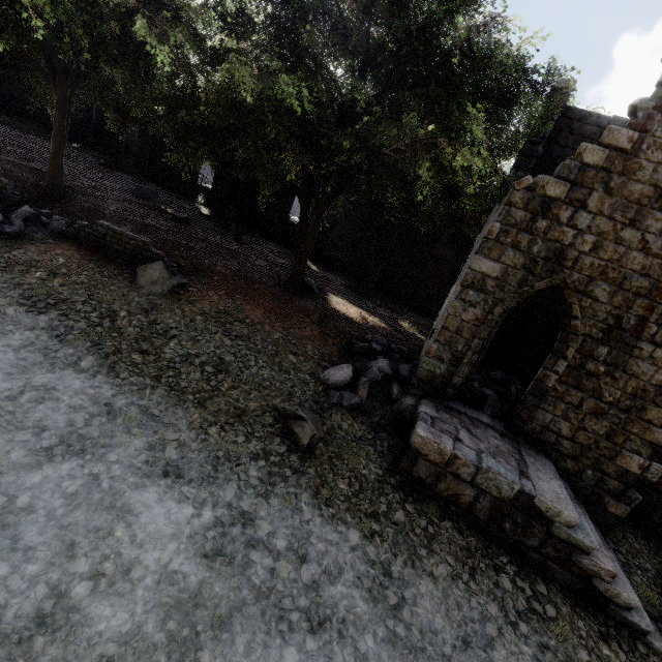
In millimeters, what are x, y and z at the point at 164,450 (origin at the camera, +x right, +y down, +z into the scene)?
(-3078, 2215, 6137)

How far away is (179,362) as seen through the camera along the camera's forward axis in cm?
805

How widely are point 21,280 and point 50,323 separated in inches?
78.0

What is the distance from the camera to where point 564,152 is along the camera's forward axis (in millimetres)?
11742

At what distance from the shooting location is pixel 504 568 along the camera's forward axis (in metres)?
6.70

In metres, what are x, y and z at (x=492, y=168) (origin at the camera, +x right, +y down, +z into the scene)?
(4.30, -4.33, 8.80)

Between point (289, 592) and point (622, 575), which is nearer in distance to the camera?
point (289, 592)

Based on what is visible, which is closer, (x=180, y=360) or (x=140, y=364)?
(x=140, y=364)

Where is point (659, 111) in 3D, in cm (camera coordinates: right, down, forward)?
(664, -445, 670)

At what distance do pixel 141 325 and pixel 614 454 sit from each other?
486 inches

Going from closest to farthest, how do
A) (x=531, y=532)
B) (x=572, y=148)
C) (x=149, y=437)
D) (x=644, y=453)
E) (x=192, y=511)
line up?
(x=192, y=511)
(x=149, y=437)
(x=531, y=532)
(x=644, y=453)
(x=572, y=148)

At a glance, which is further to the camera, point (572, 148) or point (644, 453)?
point (572, 148)

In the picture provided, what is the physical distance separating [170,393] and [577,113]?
1551 cm

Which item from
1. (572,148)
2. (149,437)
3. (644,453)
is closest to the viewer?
(149,437)

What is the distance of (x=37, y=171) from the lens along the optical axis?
14.1 m

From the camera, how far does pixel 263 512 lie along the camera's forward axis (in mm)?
5867

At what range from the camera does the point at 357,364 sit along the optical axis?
33.6 ft

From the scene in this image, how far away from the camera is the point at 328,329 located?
1161 cm

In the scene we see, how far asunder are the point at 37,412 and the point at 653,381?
12.7 meters

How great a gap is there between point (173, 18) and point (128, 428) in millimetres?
10630

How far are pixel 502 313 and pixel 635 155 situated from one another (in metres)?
4.11

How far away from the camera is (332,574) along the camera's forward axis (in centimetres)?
548

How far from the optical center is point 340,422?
8359 mm
